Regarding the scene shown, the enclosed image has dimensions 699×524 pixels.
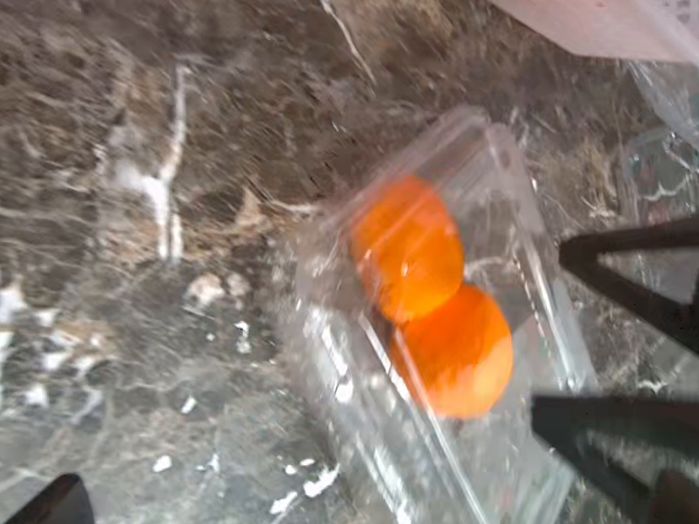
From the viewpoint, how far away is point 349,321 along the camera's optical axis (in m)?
0.28

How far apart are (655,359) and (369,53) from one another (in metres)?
0.41

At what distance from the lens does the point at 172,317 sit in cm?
22.2

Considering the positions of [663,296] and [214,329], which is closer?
[214,329]

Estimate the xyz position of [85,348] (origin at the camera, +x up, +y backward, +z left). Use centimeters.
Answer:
(-2.6, -20.2, 8.9)

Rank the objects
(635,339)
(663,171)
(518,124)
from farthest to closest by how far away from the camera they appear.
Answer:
(663,171)
(635,339)
(518,124)

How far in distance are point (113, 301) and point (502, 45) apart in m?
0.28

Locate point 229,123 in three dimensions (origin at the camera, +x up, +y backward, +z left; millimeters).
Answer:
(55, -232, 50)

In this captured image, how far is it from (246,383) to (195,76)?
0.12 m

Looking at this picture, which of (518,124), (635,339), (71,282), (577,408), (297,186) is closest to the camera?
(577,408)

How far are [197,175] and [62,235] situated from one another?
0.173 feet

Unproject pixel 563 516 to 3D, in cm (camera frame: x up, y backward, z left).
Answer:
(-16.3, -41.9, -15.0)

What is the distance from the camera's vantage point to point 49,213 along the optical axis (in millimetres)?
191

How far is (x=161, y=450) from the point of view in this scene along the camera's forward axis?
0.22 meters

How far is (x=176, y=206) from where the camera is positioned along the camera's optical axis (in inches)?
8.64

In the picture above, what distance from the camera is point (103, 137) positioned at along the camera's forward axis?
0.656 ft

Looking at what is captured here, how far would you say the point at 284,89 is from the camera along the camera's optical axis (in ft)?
0.82

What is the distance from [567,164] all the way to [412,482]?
0.25m

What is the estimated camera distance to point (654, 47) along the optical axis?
337 mm

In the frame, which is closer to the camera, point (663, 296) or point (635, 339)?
point (663, 296)

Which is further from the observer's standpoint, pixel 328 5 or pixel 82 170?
pixel 328 5

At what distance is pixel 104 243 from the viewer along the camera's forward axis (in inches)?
7.98

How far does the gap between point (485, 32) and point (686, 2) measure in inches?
6.25
